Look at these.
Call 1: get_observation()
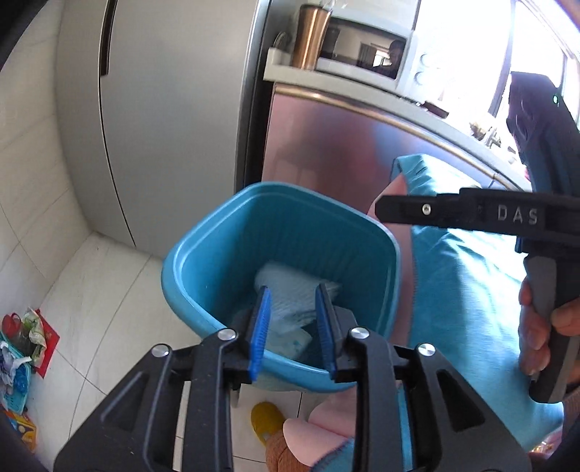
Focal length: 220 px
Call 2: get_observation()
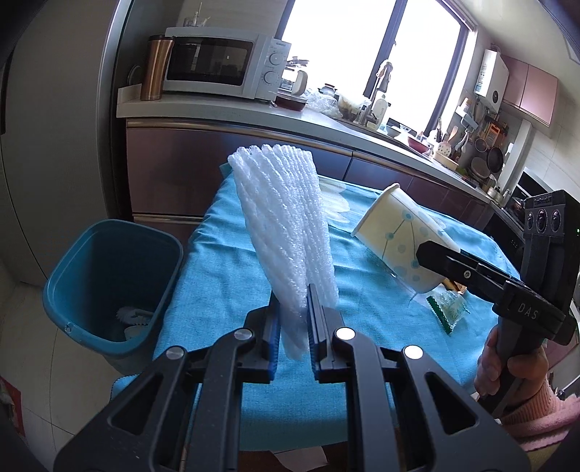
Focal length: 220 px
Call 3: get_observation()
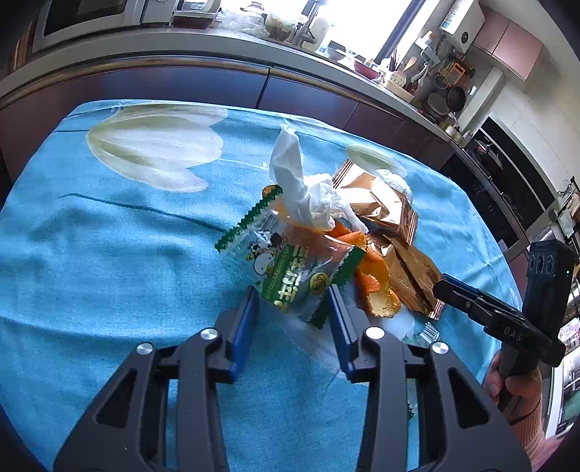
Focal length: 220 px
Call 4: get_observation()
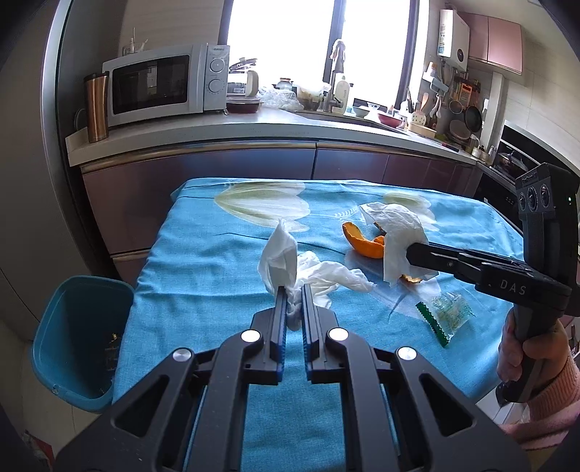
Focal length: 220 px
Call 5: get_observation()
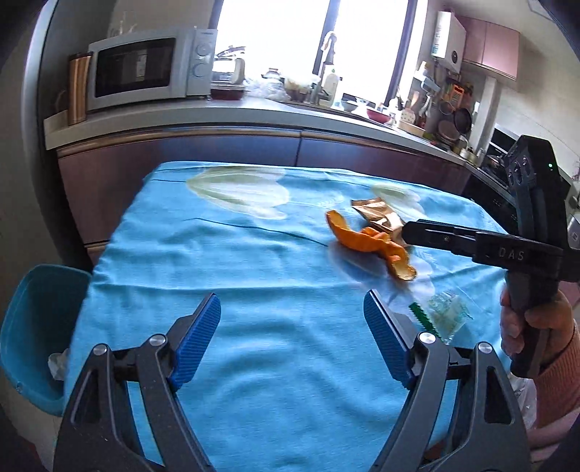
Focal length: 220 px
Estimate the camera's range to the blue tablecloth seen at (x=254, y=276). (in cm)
20.0
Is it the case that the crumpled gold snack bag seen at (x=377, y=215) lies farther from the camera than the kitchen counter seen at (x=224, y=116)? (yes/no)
no
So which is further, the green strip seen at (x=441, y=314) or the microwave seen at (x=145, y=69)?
microwave
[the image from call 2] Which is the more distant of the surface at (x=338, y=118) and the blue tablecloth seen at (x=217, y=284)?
surface at (x=338, y=118)
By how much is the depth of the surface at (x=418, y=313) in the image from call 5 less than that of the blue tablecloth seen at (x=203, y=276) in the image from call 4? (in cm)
3.6
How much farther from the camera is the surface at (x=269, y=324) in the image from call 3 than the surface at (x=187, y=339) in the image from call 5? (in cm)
4.6
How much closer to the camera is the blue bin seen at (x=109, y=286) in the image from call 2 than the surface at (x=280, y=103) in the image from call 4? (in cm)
60.3
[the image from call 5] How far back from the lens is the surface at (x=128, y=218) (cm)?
21.6
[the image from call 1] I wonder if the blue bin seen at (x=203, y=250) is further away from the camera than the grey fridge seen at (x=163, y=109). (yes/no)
no
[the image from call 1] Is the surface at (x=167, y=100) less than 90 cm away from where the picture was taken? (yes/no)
yes
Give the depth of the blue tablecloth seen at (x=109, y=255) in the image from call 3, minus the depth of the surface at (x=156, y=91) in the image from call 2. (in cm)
-34.7
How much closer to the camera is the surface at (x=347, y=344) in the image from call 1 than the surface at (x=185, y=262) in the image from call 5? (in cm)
11.6
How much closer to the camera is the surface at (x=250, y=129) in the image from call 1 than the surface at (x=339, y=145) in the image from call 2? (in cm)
14.2
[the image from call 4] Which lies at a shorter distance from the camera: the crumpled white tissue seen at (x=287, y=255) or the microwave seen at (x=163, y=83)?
crumpled white tissue
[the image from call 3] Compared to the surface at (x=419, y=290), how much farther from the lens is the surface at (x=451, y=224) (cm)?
15.8
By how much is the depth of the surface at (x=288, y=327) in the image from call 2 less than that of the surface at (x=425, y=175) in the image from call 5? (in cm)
95.8
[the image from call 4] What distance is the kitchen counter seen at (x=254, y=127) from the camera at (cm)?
55.0
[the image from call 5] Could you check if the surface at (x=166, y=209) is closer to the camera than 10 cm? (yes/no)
no
